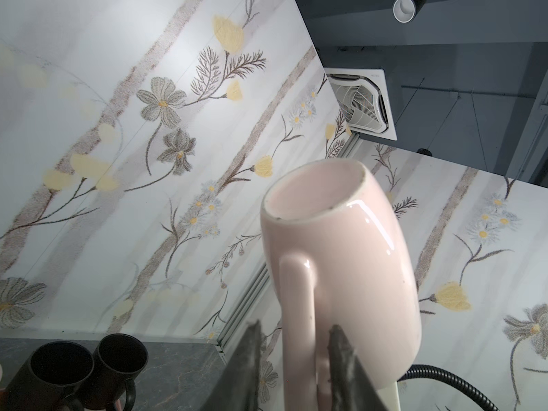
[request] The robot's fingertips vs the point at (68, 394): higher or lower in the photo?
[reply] higher
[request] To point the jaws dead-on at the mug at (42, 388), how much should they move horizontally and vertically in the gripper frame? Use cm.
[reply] left by 33.4 centimeters, down by 25.4 centimeters
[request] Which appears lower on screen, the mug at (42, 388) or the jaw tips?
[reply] the mug at (42, 388)
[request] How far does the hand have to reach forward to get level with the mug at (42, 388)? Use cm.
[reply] about 11.2 centimeters
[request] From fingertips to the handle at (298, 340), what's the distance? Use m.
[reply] about 0.018 meters
